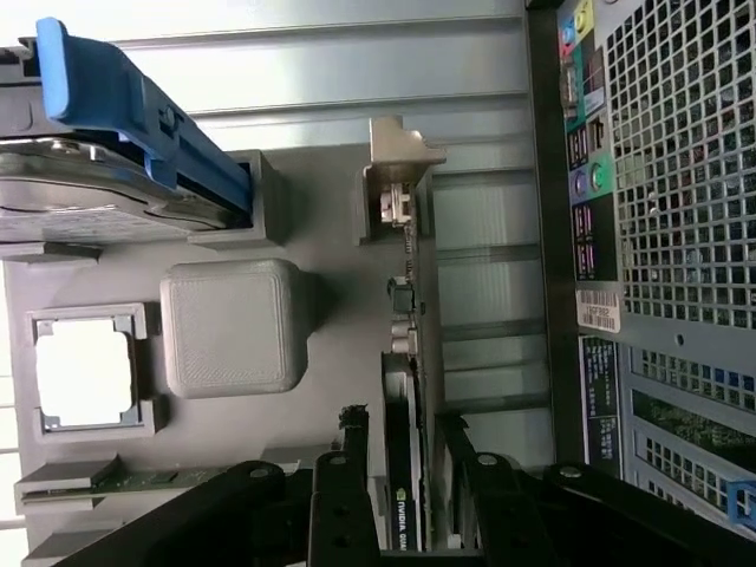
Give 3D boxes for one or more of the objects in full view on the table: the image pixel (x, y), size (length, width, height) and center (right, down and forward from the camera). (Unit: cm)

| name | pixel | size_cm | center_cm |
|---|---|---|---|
| gray component tray | [86, 474] | [3.8, 1.8, 3.7] | [-14.5, 9.5, 22.6] |
| gray component tray | [152, 414] | [6.0, 1.8, 2.5] | [-13.5, 6.7, 23.1] |

